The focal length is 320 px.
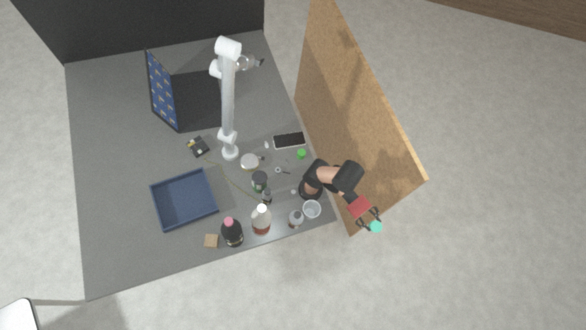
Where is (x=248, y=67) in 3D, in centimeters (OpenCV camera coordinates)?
(-17.0, -36.8, 120.6)

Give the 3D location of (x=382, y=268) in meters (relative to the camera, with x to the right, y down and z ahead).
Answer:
(0.603, 0.690, 2.132)

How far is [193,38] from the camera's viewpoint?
1.72 m

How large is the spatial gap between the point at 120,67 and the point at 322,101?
1138 millimetres

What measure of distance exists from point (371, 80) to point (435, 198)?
1381 millimetres

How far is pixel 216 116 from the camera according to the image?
1.55 m

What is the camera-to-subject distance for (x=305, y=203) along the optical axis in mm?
1355

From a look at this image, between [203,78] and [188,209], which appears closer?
[188,209]

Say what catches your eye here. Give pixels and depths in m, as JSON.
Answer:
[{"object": "bottle", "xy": [267, 196], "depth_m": 1.308}, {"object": "tray", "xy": [183, 200], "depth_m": 1.374}, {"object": "can", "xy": [249, 162], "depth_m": 1.441}, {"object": "cube", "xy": [211, 241], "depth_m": 1.271}]

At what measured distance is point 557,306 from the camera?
2145 mm

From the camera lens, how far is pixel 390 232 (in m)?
2.24

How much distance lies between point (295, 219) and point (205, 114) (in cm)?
69.5

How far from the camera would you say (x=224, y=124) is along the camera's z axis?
1243mm

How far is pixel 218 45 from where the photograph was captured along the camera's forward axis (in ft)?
3.16

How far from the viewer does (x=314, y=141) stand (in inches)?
93.46

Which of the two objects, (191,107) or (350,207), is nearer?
(350,207)

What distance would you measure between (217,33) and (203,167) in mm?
807

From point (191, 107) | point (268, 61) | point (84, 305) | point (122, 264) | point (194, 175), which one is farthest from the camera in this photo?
point (84, 305)
